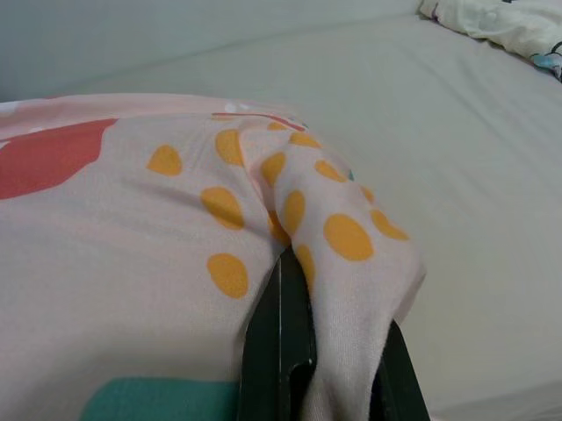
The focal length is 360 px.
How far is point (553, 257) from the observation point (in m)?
0.44

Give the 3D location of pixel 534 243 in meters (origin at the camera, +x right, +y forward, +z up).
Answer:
(0.323, 0.450, -0.044)

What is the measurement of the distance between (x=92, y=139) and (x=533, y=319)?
46.0 cm

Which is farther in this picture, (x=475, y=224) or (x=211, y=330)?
(x=475, y=224)

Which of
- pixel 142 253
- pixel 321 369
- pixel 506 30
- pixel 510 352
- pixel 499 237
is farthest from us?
pixel 506 30

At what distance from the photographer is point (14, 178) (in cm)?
10.8

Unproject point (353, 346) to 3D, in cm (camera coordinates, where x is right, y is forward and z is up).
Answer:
(1.3, 6.5, -2.5)

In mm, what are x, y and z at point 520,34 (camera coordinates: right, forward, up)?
(509, 751, 368)

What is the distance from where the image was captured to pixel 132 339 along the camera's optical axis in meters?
0.07

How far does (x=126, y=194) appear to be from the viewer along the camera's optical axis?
0.353ft

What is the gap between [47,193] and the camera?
0.10 metres

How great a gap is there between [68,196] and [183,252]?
1.49 inches

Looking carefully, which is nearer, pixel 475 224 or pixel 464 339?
pixel 464 339

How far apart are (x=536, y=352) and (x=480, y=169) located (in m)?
0.27

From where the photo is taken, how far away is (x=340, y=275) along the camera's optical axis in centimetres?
7.6

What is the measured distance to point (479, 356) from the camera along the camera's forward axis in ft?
1.22

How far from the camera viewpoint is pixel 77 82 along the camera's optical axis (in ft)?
2.95

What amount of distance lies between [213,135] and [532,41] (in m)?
0.87

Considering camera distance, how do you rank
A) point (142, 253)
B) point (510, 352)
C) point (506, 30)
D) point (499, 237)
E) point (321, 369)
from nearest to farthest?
point (321, 369), point (142, 253), point (510, 352), point (499, 237), point (506, 30)

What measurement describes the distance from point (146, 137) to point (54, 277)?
0.214ft

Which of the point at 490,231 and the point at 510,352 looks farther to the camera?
the point at 490,231

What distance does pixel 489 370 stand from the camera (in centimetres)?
36.5

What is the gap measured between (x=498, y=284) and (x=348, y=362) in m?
0.44
